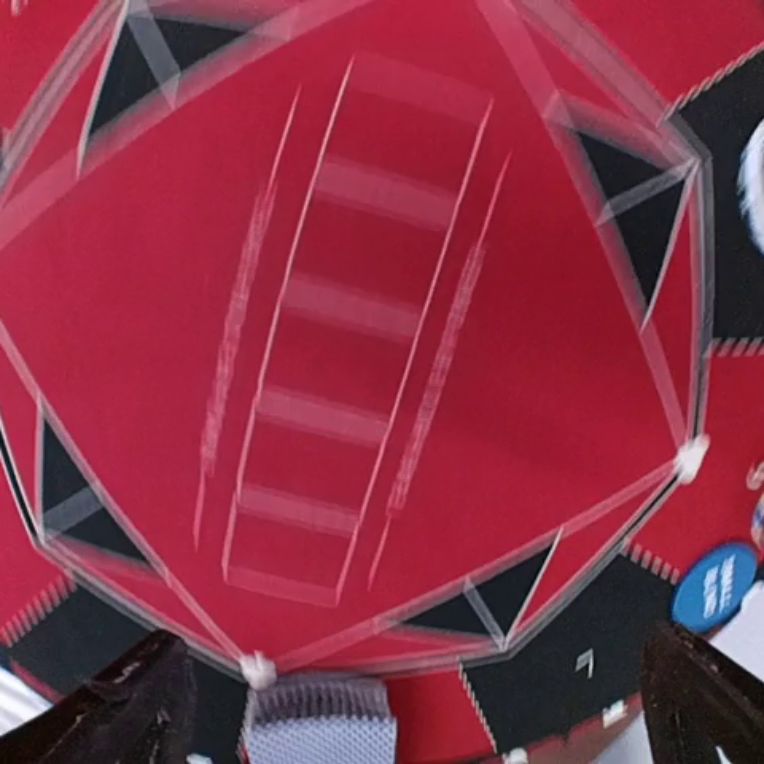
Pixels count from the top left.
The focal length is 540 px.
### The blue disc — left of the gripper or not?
no

